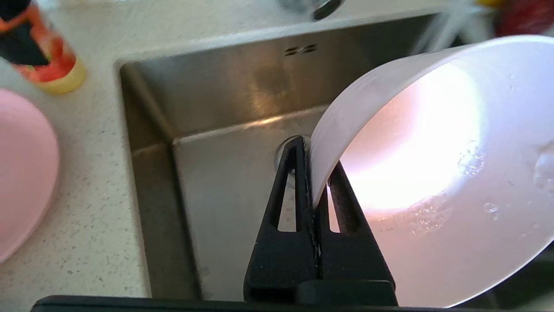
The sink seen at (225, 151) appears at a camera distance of 54.3 cm.
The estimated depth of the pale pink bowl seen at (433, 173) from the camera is 17.6 cm.
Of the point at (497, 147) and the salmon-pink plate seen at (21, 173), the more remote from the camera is the salmon-pink plate seen at (21, 173).
